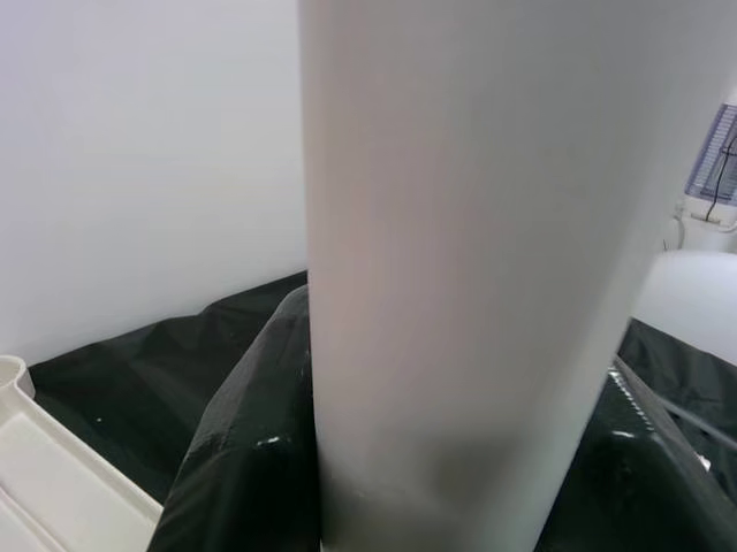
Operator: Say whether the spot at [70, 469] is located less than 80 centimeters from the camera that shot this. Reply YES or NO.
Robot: YES
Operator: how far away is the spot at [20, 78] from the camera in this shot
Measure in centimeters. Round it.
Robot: 36
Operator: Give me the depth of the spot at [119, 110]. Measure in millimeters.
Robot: 412
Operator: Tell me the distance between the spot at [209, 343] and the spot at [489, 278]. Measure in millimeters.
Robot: 506
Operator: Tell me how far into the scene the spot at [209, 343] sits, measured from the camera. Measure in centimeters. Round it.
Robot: 51
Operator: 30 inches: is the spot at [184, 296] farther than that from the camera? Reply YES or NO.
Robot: NO
